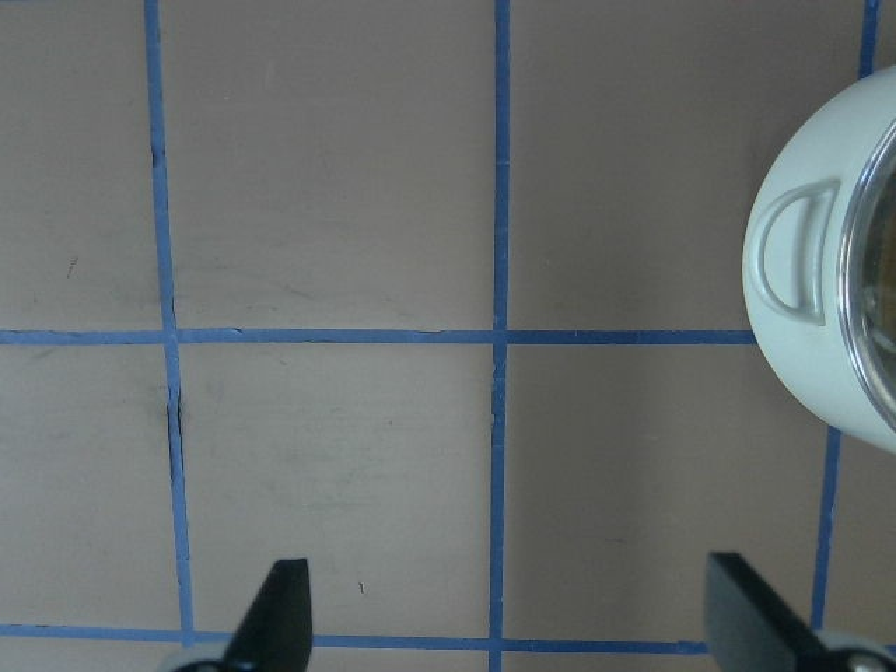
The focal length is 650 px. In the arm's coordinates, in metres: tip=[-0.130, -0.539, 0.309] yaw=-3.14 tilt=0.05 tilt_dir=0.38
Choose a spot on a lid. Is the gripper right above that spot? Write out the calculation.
Lid: at (865, 273)
Going straight down, the gripper lands at: (490, 364)
Gap right in the image: about 0.181 m
Gap up in the image: about 0.068 m
Image right, in the arm's axes = (cos(yaw), sin(yaw)) = (cos(-3.14), sin(-3.14)) = (-1.000, -0.002)
Image up, in the arm's axes = (-sin(yaw), cos(yaw)) = (0.002, -1.000)
Move = gap right * image right + gap up * image up = 0.181 * (-1.000, -0.002) + 0.068 * (0.002, -1.000) = (-0.181, -0.068) m
Target = tip + move = (-0.130, -0.539) + (-0.181, -0.068) = (-0.311, -0.607) m
Length of the move = sqrt((-0.181)^2 + (-0.068)^2) = 0.193 m
Lined up (within 0.02 m)? 0.193 >= 0.02, so no
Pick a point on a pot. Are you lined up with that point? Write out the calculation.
Pot: at (819, 244)
Going straight down, the gripper lands at: (490, 364)
Gap right in the image: about 0.163 m
Gap up in the image: about 0.083 m
Image right, in the arm's axes = (cos(yaw), sin(yaw)) = (cos(-3.14), sin(-3.14)) = (-1.000, -0.002)
Image up, in the arm's axes = (-sin(yaw), cos(yaw)) = (0.002, -1.000)
Move = gap right * image right + gap up * image up = 0.163 * (-1.000, -0.002) + 0.083 * (0.002, -1.000) = (-0.163, -0.083) m
Target = tip + move = (-0.130, -0.539) + (-0.163, -0.083) = (-0.293, -0.622) m
Length of the move = sqrt((-0.163)^2 + (-0.083)^2) = 0.183 m
Lined up (within 0.02 m)? 0.183 >= 0.02, so no
